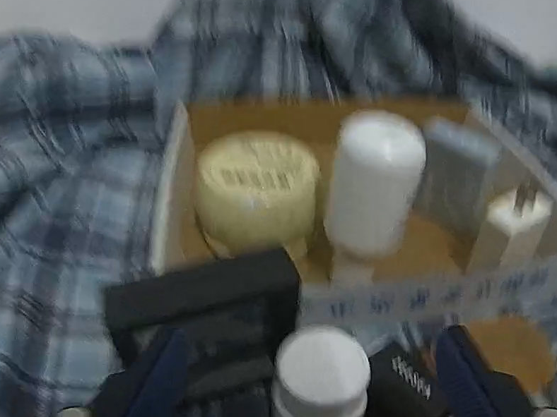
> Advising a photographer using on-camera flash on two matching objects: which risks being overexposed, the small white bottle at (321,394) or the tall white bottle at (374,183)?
The small white bottle.
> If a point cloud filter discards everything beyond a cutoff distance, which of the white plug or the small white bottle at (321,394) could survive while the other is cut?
The small white bottle.
